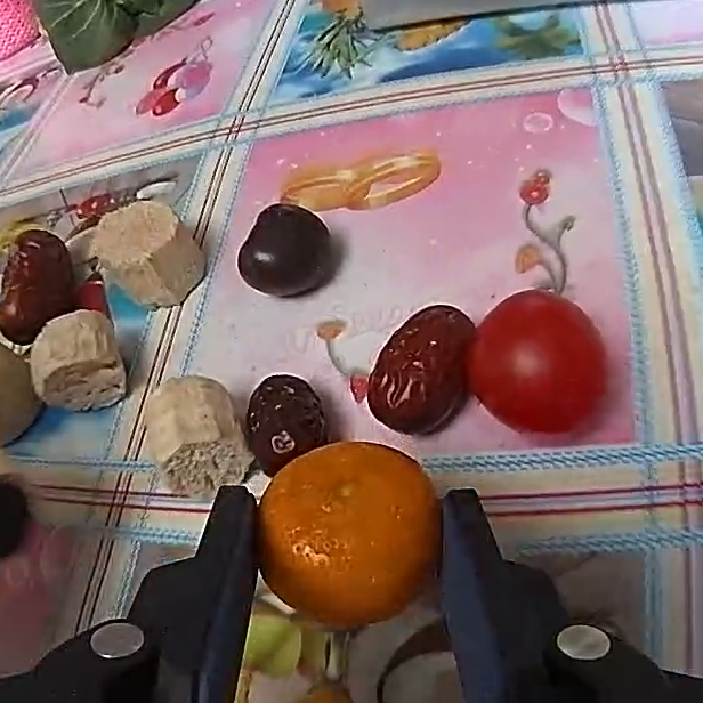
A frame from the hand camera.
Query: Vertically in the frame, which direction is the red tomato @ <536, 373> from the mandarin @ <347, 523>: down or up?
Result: up
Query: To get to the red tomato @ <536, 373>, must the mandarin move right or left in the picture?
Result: right
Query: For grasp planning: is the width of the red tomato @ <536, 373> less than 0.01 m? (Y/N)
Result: N
